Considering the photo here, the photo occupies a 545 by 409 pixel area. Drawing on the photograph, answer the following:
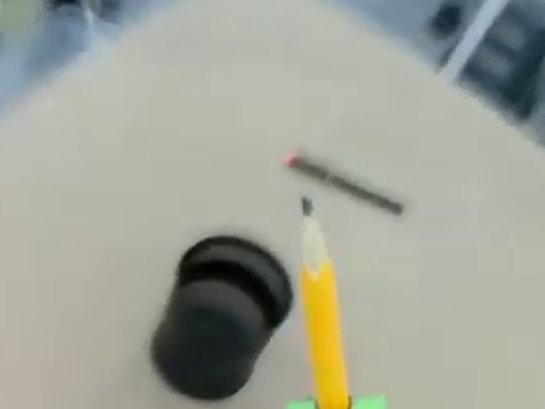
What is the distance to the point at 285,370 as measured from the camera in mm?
536

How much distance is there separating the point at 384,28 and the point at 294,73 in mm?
2162

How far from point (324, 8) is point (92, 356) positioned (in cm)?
59.8

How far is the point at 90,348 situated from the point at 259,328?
144mm

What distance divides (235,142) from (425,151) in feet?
0.765

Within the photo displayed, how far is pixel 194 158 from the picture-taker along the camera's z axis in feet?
2.136

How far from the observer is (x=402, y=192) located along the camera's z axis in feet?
2.355

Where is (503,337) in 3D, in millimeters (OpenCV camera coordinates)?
(227, 130, 632)

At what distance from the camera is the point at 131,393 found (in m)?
0.484

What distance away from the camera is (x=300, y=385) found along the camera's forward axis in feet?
1.745

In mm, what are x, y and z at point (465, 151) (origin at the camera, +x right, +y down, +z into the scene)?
(235, -67, 802)

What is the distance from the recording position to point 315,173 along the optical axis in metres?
0.691

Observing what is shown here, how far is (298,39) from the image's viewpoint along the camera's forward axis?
83.4cm

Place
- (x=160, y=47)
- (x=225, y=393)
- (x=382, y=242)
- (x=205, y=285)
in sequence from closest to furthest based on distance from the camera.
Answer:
(x=205, y=285)
(x=225, y=393)
(x=382, y=242)
(x=160, y=47)

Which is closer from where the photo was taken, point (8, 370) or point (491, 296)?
point (8, 370)

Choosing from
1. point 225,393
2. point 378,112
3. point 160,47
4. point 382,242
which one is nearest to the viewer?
point 225,393

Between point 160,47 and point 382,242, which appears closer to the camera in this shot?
point 382,242

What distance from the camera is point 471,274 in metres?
0.672

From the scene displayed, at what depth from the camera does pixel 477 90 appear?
101.89 inches

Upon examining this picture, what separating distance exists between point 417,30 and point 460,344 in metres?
2.515

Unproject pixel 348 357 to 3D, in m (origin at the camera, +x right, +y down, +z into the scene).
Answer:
(0.064, 0.131, 0.563)

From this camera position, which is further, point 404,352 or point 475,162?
point 475,162

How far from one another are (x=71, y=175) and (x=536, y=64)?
2.432 meters
